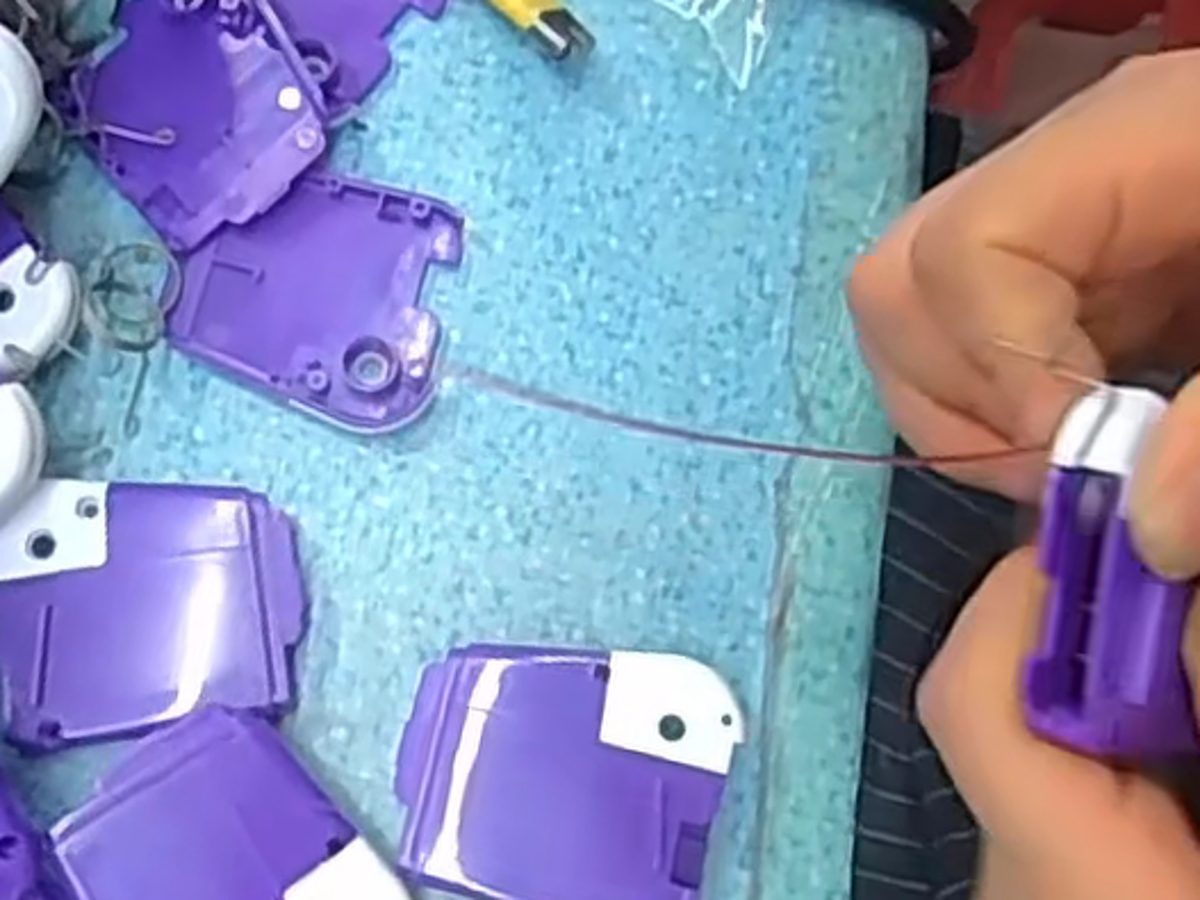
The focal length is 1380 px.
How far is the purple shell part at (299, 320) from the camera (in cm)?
30.0
